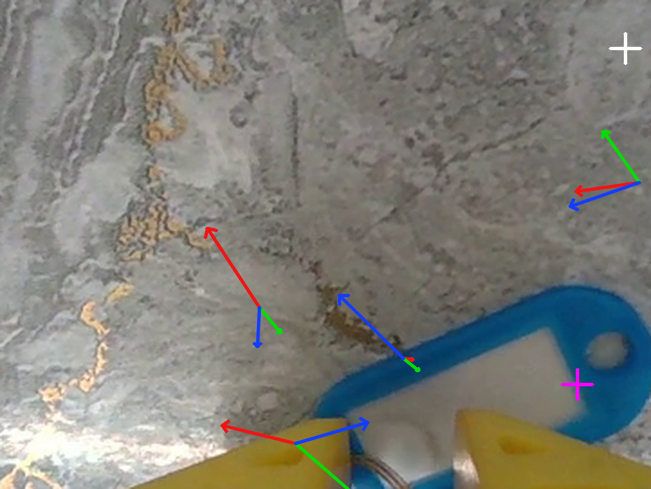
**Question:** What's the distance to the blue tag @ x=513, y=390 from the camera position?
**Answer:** About 0.10 metres

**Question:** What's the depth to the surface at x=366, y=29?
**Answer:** About 0.08 metres

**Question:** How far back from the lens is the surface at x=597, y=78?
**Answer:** About 0.08 metres

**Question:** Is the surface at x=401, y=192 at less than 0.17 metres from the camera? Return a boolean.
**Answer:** True

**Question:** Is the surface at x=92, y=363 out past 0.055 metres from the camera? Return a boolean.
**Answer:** True

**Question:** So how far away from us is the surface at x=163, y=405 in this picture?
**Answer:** About 0.10 metres

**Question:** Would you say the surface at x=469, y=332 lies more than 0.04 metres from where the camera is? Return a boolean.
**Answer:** True

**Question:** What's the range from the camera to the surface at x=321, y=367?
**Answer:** About 0.10 metres

